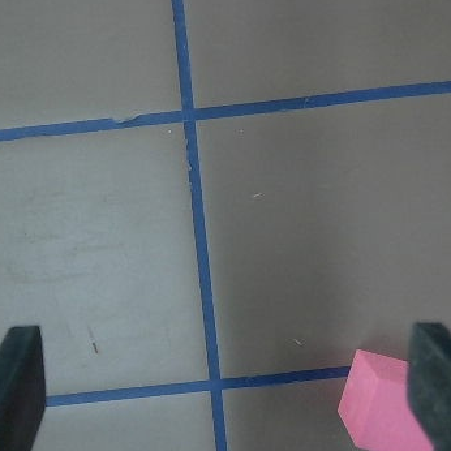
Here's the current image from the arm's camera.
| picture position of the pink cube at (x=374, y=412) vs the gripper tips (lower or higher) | Lower |
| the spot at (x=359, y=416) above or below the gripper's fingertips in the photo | Below |
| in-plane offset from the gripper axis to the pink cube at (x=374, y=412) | Right by 5 in, down by 8 in |
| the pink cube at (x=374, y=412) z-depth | 19 in |
